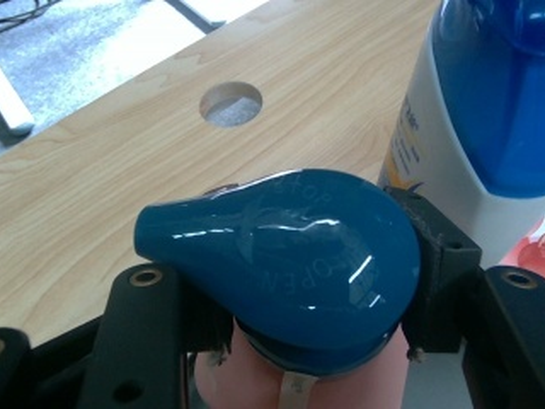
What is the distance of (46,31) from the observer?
140.5 cm

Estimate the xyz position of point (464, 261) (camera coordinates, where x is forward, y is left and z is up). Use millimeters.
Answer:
(74, -39, -12)

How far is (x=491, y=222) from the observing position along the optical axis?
8.9 cm

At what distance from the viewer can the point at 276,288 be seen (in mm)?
73

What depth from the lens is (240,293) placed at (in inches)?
2.96

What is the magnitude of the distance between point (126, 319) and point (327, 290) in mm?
36

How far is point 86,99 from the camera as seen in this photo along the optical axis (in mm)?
1189

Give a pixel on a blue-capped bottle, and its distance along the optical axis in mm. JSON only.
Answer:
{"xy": [290, 256], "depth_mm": 73}

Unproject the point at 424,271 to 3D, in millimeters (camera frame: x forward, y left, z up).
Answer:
(78, -32, -14)

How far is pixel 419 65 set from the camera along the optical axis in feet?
0.33

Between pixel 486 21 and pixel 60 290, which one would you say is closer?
pixel 486 21

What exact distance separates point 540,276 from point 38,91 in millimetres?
1478

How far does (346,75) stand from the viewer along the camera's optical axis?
298 mm

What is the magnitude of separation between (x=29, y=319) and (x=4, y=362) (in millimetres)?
189

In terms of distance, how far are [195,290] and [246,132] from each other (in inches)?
8.12

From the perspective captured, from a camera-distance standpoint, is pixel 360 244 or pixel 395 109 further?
pixel 395 109

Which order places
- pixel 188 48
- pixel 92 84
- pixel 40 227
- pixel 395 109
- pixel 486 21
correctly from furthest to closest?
pixel 92 84 > pixel 188 48 > pixel 395 109 > pixel 40 227 > pixel 486 21

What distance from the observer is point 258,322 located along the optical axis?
0.07 m
